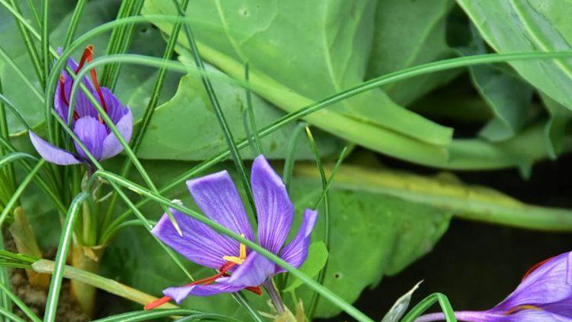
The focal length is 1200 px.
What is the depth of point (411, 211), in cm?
43.3
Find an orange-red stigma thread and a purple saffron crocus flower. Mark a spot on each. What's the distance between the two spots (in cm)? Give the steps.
Orange-red stigma thread: at (205, 282), depth ≈ 32.5 cm
Purple saffron crocus flower: at (236, 220), depth ≈ 32.0 cm
Offset in the image plane ≈ 1.9 cm
Depth offset = 32.5 - 32.0 = 0.5 cm
Straight-line distance = √(offset in the image plane² + depth offset²) = √(1.9² + 0.5²) = 2.0 cm
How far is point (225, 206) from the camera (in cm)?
31.8
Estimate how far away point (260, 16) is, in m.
0.39
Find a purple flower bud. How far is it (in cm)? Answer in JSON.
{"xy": [86, 120], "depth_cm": 32.9}
